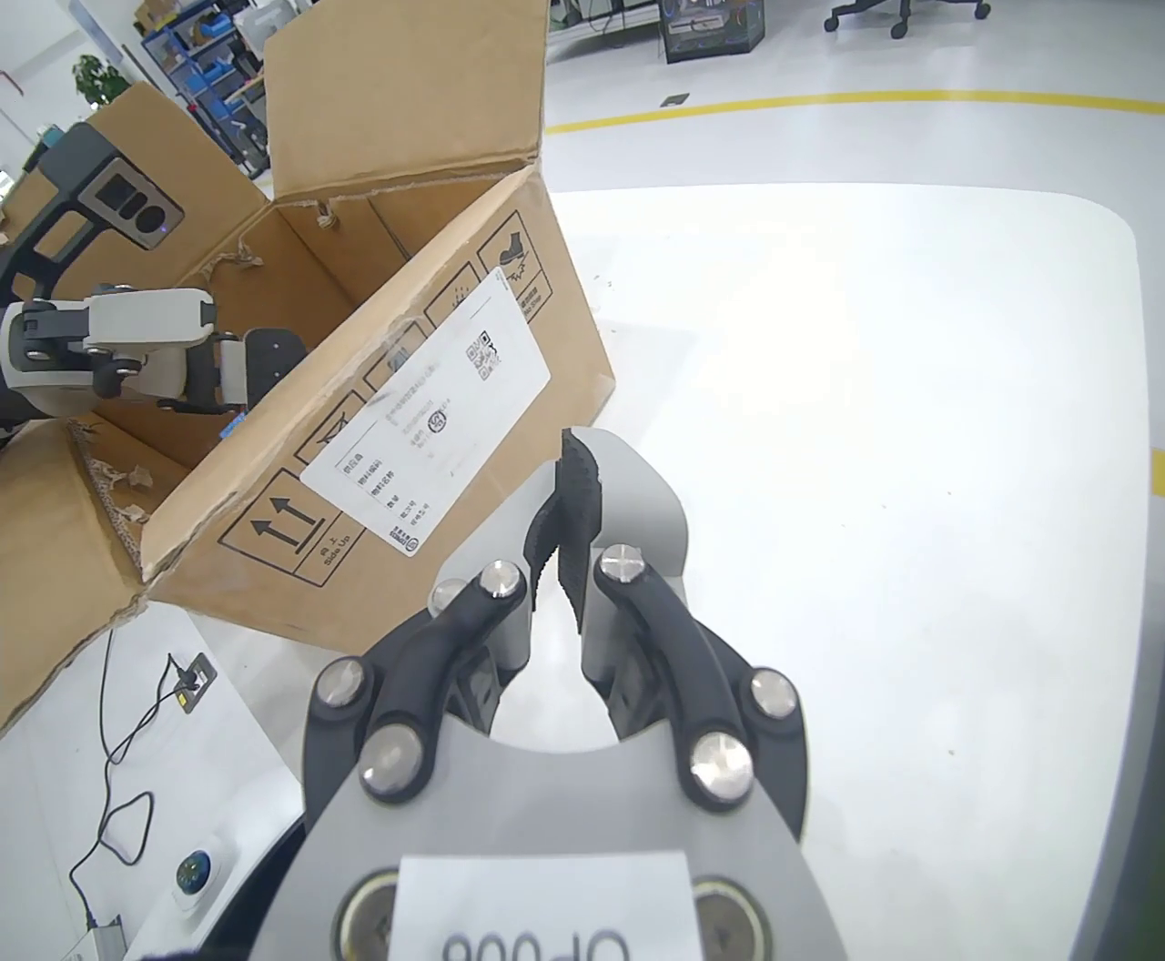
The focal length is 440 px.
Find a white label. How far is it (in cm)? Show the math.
Pixel: (428, 409)
Endpoints: (353, 519), (527, 324)
Apparent size = sqrt((527 - 353)^2 + (519 - 324)^2) = 261 px
True size: about 12.6 cm
Depth = focal length * true size / apparent size = 440 * 12.6 / 261 = 21.2 cm
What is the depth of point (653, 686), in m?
0.071
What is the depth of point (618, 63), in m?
2.576
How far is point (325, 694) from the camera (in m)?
0.065
